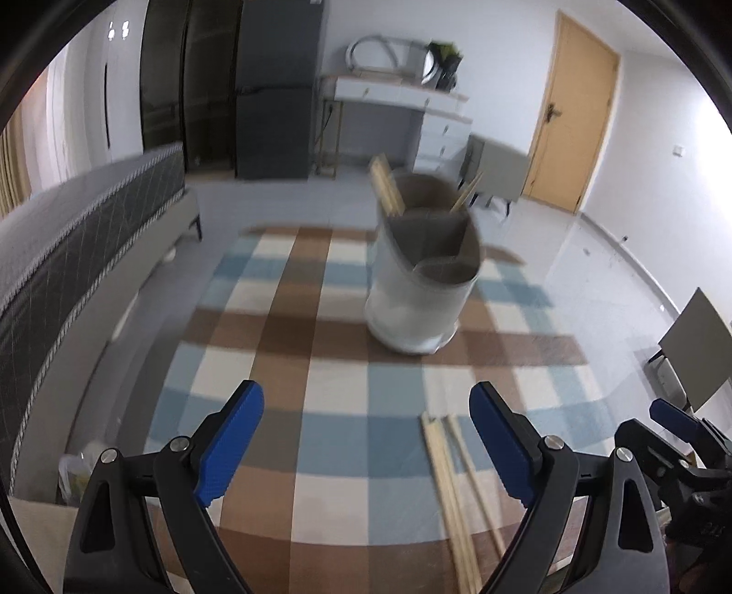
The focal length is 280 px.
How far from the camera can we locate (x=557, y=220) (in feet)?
6.67

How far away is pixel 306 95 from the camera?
1.26 meters

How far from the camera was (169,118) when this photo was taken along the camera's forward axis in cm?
123.4

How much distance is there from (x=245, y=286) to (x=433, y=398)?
0.947 ft

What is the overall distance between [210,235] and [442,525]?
131.1 cm

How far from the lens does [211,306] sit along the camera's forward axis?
0.34 m

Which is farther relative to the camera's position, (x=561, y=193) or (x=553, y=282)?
(x=561, y=193)

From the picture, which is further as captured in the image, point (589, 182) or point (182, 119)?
point (589, 182)

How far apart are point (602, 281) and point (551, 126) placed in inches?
62.72

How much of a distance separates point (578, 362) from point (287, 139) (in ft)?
5.87

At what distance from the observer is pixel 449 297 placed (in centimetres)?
26.0

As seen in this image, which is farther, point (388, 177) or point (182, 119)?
point (182, 119)

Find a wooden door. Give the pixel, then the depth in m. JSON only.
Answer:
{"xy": [571, 119], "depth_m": 1.658}

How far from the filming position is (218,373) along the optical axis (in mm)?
271

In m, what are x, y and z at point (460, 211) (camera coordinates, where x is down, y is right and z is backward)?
(-0.111, 0.104, -0.286)

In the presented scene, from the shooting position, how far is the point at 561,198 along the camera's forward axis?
2286 mm

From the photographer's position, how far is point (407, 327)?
0.29 m

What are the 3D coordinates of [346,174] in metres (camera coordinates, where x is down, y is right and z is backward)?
(-0.977, -0.134, -1.841)
